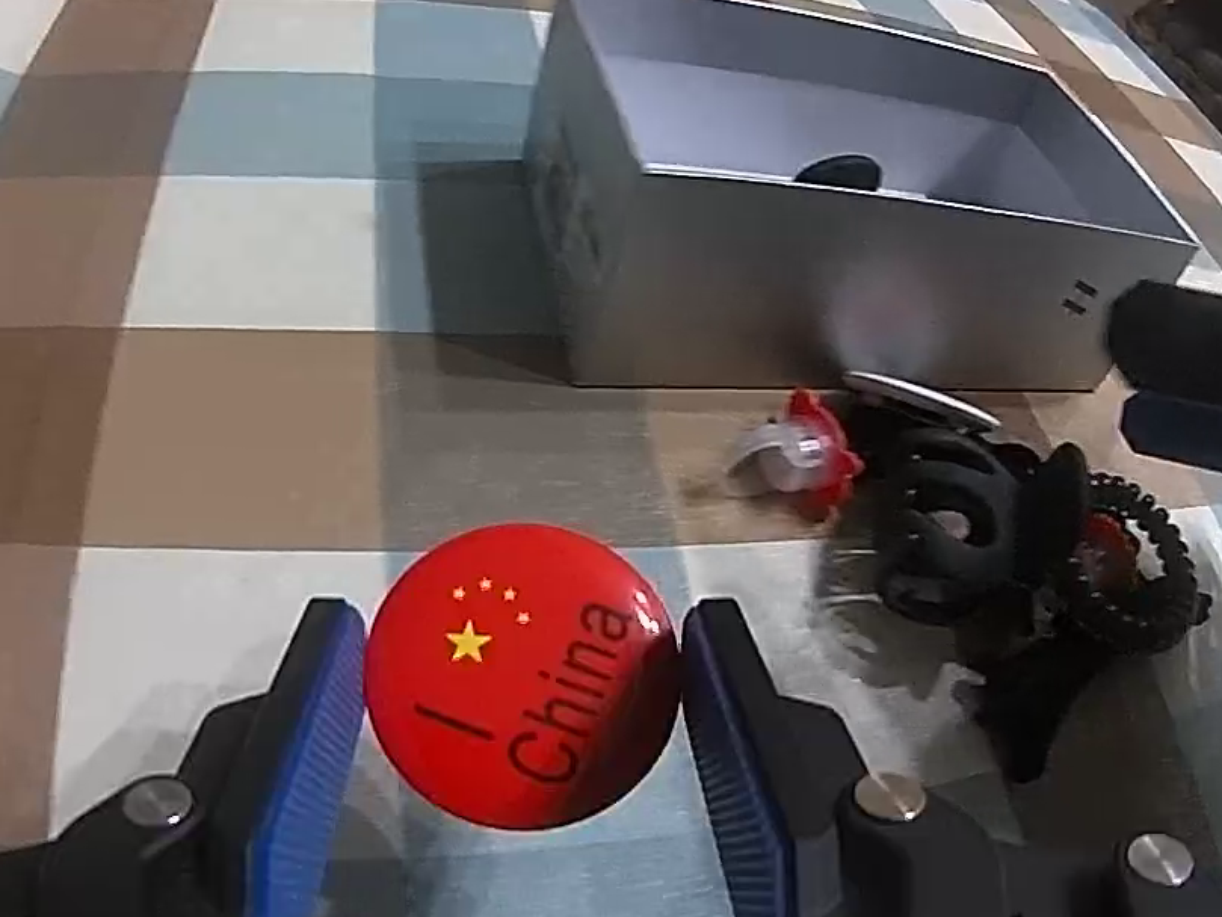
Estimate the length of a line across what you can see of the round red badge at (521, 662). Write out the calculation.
Actual size: about 4.1 cm
Endpoints: (521, 524), (521, 828)
Apparent size = 828 - 524 = 304 px
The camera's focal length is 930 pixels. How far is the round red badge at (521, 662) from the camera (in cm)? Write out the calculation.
Distance from the camera = focal length * actual size / apparent size = 930 * 4.1 / 304 = 12.5 cm
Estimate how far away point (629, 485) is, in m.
0.21
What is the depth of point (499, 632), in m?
0.12
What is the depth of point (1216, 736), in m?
0.18
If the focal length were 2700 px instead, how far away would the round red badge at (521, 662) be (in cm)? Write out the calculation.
Distance from the camera = focal length * actual size / apparent size = 2700 * 4.1 / 304 = 36.4 cm
